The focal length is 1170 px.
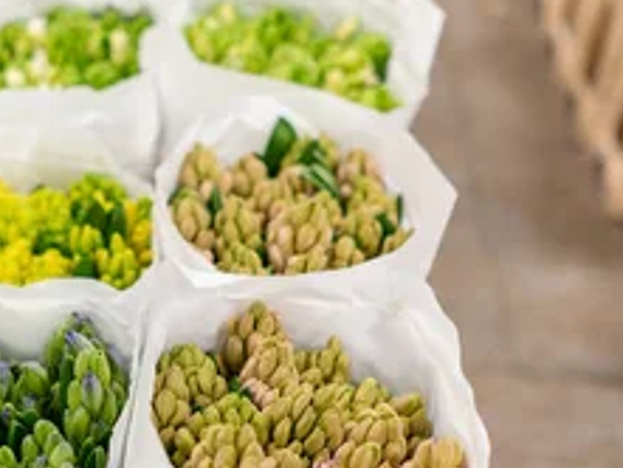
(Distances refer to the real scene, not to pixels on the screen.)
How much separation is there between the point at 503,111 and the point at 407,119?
1.94 metres

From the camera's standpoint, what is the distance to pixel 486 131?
3567 millimetres

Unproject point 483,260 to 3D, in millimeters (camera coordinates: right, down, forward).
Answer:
(413, 69, 3006)

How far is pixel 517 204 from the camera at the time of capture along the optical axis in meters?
3.27

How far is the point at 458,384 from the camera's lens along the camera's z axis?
120 cm

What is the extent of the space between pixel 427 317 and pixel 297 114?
0.47 meters

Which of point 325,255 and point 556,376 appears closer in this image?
point 325,255

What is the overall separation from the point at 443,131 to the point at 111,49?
1766 mm

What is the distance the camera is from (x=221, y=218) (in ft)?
4.71

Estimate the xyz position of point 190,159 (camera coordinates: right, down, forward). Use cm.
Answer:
(-16, -10, 155)

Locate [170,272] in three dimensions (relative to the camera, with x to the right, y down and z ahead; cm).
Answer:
(-16, 4, 134)

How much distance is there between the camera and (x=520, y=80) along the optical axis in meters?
3.87

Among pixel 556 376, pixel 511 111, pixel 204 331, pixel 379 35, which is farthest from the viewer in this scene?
pixel 511 111

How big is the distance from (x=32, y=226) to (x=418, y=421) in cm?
58

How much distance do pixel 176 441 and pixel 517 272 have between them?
197cm

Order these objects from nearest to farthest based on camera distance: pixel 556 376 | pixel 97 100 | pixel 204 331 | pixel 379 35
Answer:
1. pixel 204 331
2. pixel 97 100
3. pixel 379 35
4. pixel 556 376

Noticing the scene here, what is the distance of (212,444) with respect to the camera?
109 cm

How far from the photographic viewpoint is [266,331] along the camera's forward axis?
49.9 inches

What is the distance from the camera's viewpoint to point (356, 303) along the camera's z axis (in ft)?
4.24

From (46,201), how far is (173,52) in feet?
1.14

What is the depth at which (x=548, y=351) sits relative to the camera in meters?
2.74

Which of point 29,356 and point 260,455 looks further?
point 29,356
